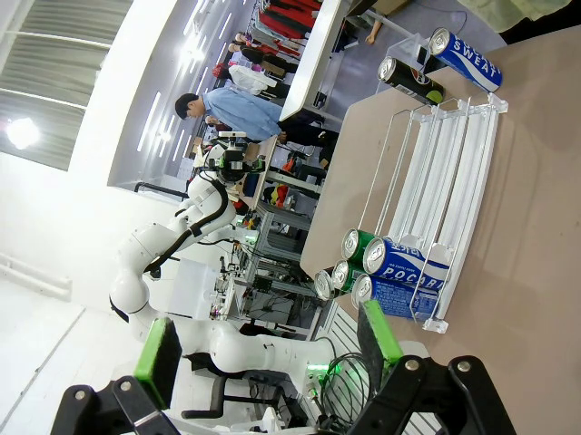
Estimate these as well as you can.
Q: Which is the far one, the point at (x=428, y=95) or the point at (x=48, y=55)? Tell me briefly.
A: Probably the point at (x=48, y=55).
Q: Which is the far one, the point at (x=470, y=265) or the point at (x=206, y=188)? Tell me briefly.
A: Probably the point at (x=206, y=188).
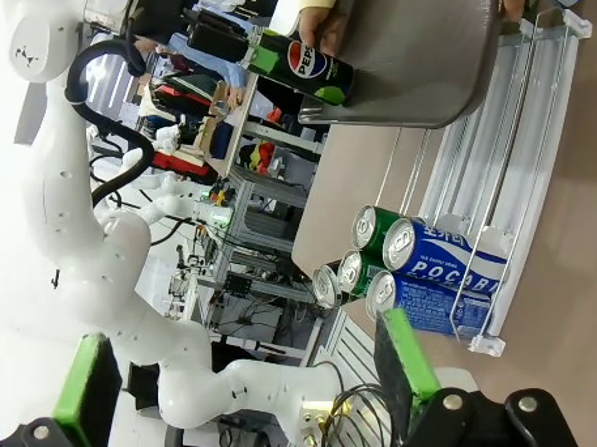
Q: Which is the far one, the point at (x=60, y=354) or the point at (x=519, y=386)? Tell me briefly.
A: Probably the point at (x=60, y=354).
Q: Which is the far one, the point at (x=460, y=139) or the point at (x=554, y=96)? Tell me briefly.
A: Probably the point at (x=460, y=139).
